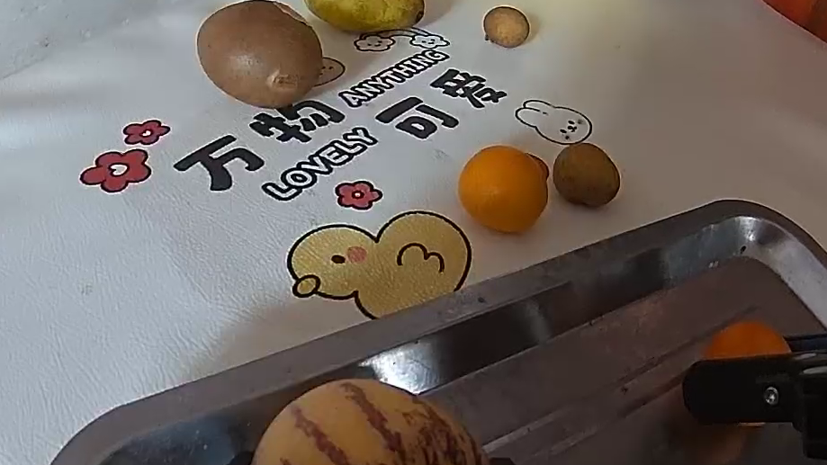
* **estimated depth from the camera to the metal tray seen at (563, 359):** 20.9 centimeters
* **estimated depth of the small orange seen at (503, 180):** 24.8 centimeters
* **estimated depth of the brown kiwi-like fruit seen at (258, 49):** 28.3 centimeters
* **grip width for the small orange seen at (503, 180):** 3.6 centimeters
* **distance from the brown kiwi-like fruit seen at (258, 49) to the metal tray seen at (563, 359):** 19.0 centimeters
